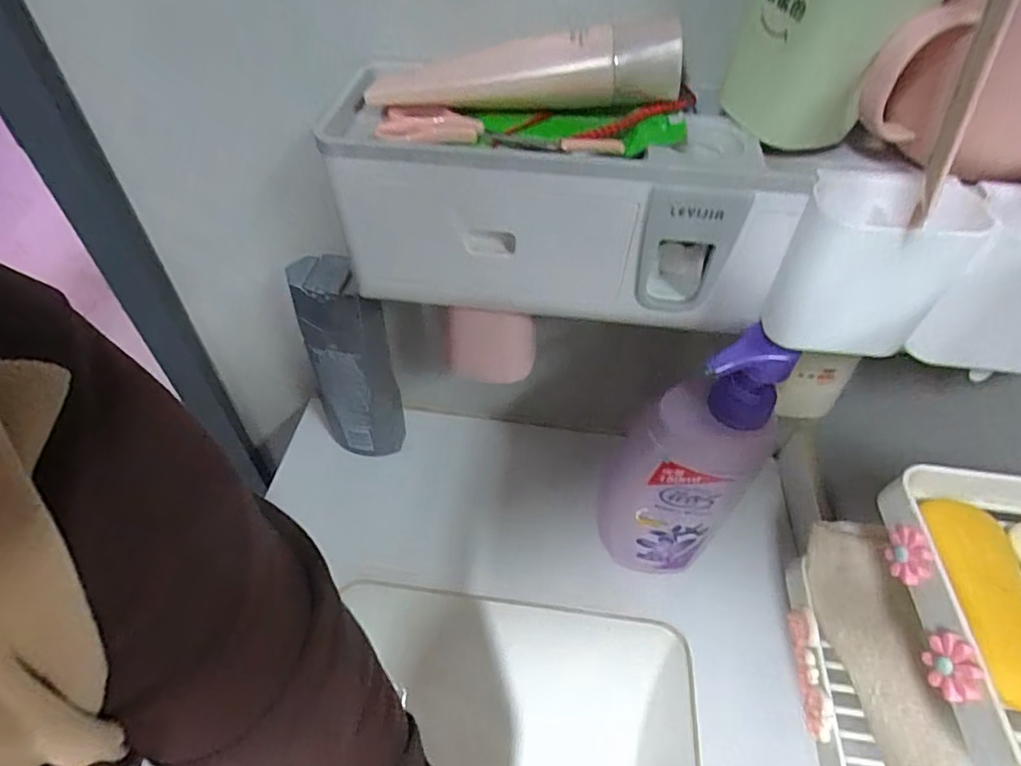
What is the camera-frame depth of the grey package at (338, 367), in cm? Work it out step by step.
Edge pixels: (323, 254), (378, 456)
Physical span parallel to the image plane ≈ 17.5 cm
Span in pixels = √((378 − 323)² + (456 − 254)²) = 209 px
Focal length ≈ 560 px
Depth = focal length × physical span / span in pixels = 560 × 17.5 / 209 = 46.9 cm
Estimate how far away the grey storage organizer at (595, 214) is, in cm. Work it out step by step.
Edge pixels: (315, 145), (799, 218)
Physical span parallel to the image plane ≈ 27.4 cm
Span in pixels = √((799 − 315)² + (218 − 145)²) = 489 px
Depth = focal length × physical span / span in pixels = 560 × 27.4 / 489 = 31.4 cm
